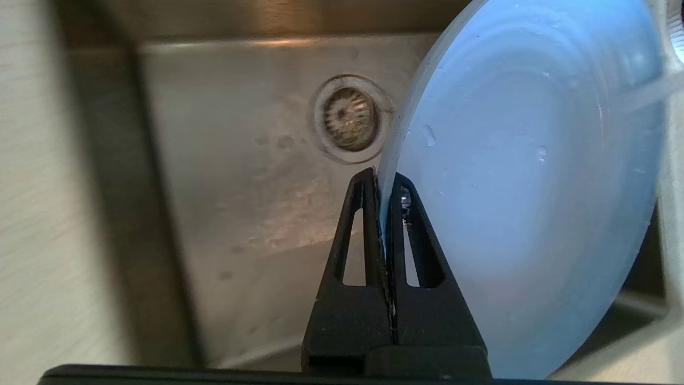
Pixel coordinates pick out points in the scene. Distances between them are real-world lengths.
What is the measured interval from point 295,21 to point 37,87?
0.929 ft

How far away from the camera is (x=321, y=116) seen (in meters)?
0.460

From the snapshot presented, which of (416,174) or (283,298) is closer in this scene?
(416,174)

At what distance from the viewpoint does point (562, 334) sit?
193 millimetres

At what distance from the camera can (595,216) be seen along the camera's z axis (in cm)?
20.4

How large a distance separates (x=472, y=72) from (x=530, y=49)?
0.116 feet

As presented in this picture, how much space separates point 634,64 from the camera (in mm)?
179

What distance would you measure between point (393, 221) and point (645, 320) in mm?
444

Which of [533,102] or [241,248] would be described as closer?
[533,102]

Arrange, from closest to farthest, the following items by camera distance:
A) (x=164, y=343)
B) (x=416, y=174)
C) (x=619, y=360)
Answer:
(x=416, y=174), (x=164, y=343), (x=619, y=360)

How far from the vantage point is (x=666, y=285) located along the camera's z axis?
0.377 metres

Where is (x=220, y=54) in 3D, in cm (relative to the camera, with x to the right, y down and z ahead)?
(-14.6, -16.6, 40.9)

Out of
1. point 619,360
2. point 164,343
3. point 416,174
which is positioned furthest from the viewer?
point 619,360

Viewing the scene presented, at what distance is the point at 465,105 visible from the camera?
0.497ft

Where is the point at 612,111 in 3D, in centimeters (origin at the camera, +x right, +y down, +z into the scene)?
(14.5, -4.6, 19.0)

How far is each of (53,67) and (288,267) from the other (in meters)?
0.321

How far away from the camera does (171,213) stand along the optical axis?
38.8 centimetres

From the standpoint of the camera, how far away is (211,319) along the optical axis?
410 millimetres

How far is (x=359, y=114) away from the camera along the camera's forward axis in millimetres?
481

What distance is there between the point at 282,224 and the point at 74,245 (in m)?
0.271

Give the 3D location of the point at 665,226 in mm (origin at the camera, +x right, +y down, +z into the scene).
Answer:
(338, 34, 369)

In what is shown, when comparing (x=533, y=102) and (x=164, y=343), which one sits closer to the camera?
(x=533, y=102)

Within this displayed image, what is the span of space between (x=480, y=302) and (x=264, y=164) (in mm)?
314
